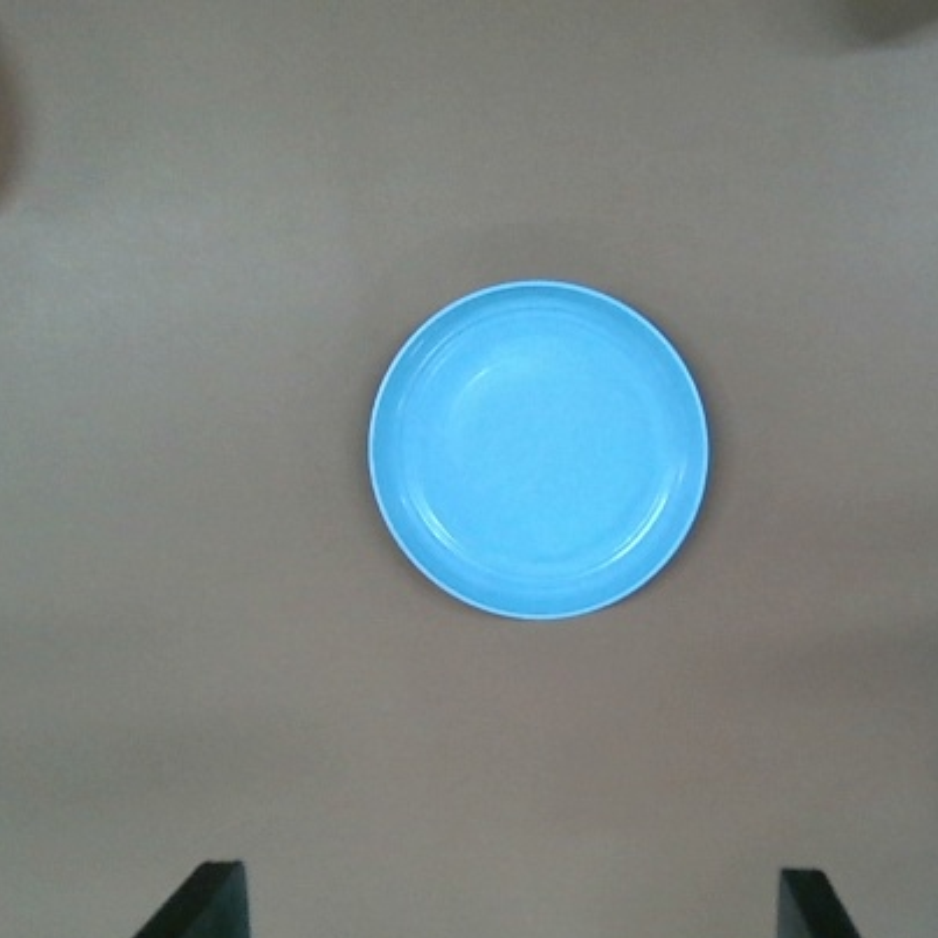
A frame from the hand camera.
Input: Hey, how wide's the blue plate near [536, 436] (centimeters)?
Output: 20.0 centimeters
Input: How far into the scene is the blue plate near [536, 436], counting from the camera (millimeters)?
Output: 546 millimeters
